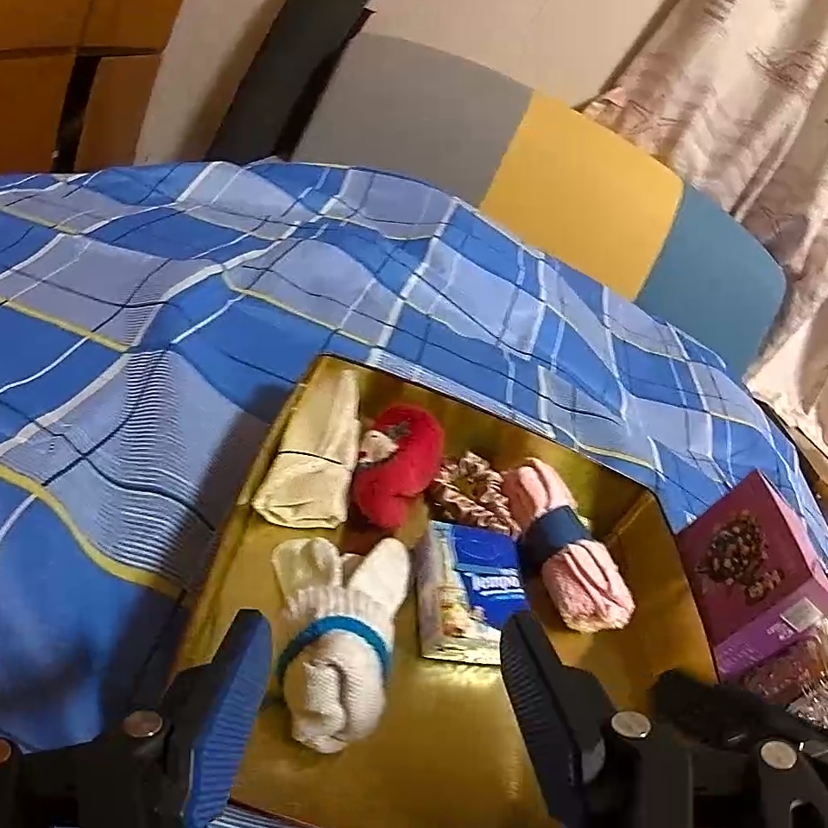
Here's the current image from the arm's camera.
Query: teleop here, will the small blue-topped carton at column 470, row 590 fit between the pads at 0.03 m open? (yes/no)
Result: no
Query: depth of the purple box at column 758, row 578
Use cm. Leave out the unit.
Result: 26.1
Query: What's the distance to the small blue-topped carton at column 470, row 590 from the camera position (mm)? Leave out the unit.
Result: 259
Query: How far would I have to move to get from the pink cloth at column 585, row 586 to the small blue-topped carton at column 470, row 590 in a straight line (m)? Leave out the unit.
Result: 0.079
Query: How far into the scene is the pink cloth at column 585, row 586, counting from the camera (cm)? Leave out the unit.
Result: 28.8
